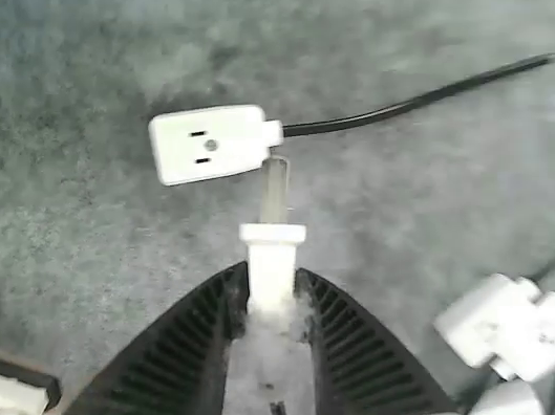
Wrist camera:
Camera distance of the plug located at (273,245), in mm? Number only. Answer: 118
How far back from the lens is the bench located at (77,48), in mm? Number only. Answer: 209
Along the viewing direction, how far away is the socket located at (209,144), in mm? Number only. Answer: 208
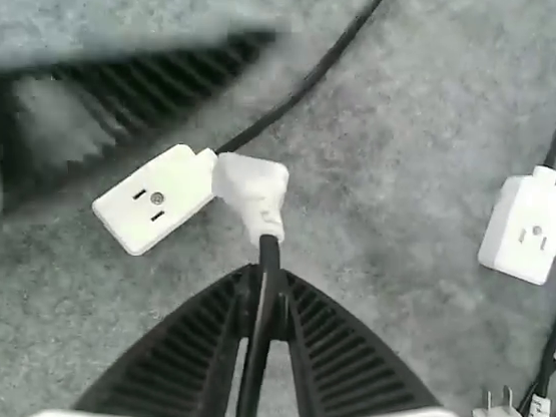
Camera distance of the outlet socket located at (151,209), in mm? Number only. Answer: 198
How far back from the lens is pixel (314,358), in mm? Number only. Answer: 97
Along the viewing direction, how far away is pixel (135,8), in mm? Number only. Answer: 209
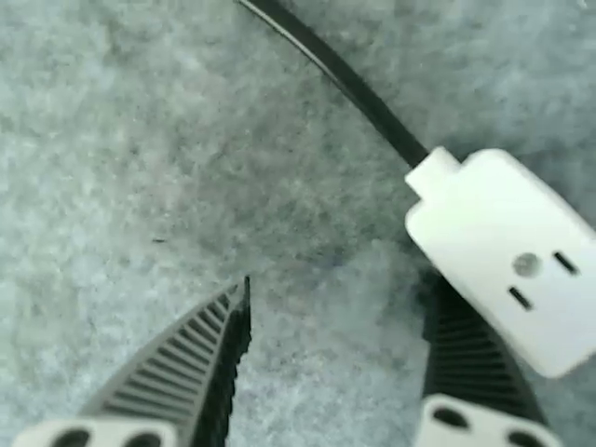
Camera distance of pixel (338,67), in mm? Number only. Answer: 121
How far back from the lens is the white outlet socket located at (507,252), in mm? Number only. Answer: 107
Along the viewing direction, how far away is pixel (454,196), in mm? Number only. Answer: 110
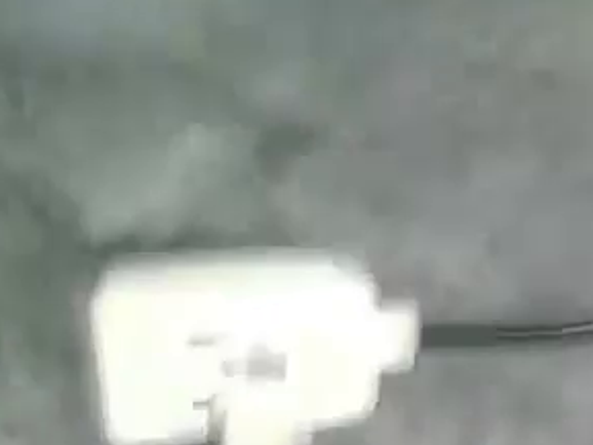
Camera distance of the white socket block located at (234,347), in mm? Number only. Answer: 153
How far back from the lens is pixel (46,208), in mm? Number only. Answer: 170
Along the viewing direction, how far away is pixel (56,251), in mm? Number only. Answer: 173
